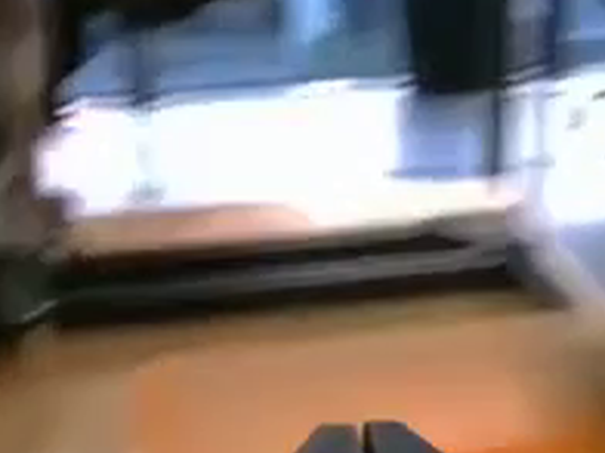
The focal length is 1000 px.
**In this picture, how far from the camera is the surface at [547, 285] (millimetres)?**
The surface at [547, 285] sits about 630 millimetres away.

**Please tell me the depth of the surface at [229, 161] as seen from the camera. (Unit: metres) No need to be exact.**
Close to 3.15 metres.

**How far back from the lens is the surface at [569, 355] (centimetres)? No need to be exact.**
The camera is 49 centimetres from the surface at [569, 355].

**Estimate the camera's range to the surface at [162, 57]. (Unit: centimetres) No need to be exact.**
Maybe 363 centimetres.

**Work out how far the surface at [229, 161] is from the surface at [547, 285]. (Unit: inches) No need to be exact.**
My estimate is 101 inches.

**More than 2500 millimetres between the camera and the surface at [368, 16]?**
yes

